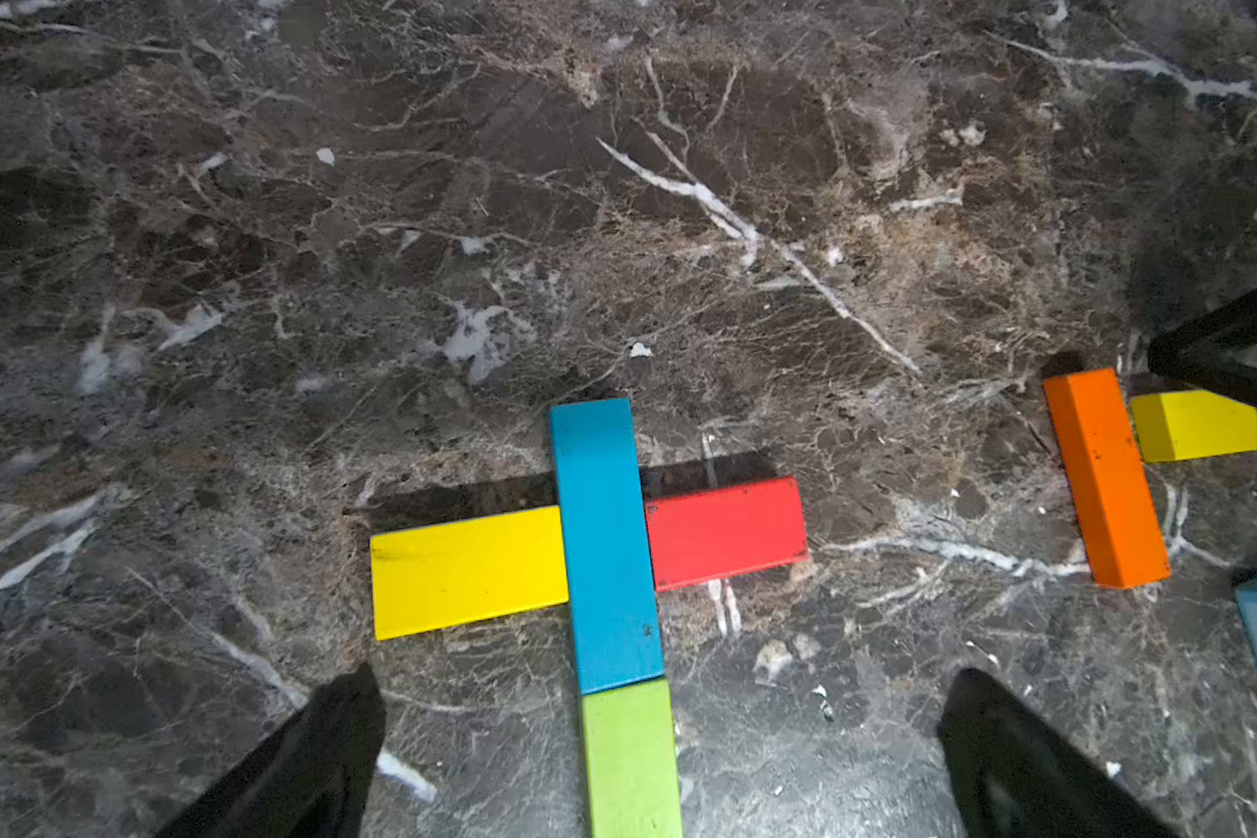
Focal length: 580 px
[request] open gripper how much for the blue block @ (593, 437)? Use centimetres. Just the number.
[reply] 2.9
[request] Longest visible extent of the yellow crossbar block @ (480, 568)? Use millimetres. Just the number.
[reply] 59
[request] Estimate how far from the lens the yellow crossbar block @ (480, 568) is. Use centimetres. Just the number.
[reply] 18.6
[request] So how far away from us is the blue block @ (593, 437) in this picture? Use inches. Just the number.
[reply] 8.0
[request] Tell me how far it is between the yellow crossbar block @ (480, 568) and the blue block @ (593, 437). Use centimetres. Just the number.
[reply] 5.4
